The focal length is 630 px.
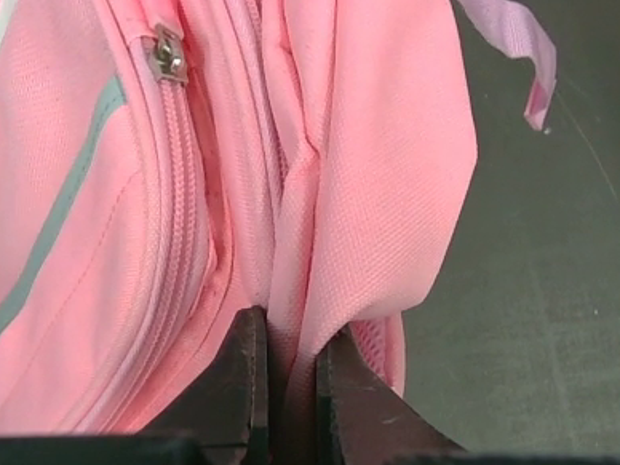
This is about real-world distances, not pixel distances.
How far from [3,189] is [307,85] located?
0.357 ft

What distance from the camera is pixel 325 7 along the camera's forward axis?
13.3 centimetres

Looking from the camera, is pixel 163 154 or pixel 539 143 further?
pixel 539 143

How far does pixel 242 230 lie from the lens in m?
0.142

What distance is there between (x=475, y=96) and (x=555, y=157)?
0.068 metres

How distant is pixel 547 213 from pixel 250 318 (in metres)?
0.341

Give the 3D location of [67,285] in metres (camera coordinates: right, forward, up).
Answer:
(-0.066, 0.167, -0.014)

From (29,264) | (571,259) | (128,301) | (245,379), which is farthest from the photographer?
(571,259)

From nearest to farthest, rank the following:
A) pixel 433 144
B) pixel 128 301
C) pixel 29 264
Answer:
pixel 433 144 < pixel 128 301 < pixel 29 264

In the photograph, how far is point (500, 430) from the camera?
0.397 m

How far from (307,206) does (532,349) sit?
0.326m

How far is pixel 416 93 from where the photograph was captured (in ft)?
0.429

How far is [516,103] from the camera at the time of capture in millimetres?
434

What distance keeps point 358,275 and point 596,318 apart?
34.7 centimetres

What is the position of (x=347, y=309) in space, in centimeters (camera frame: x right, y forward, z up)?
(0.7, 11.4, -1.4)

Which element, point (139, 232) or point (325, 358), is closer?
point (325, 358)

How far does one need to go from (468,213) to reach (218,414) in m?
0.360

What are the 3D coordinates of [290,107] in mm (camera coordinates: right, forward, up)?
(-4, 133, 26)

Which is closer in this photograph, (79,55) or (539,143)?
(79,55)

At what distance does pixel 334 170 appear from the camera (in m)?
0.121

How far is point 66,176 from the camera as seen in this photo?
0.168 m

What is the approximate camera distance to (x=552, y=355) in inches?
15.96

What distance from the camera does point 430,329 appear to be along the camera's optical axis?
1.339 ft
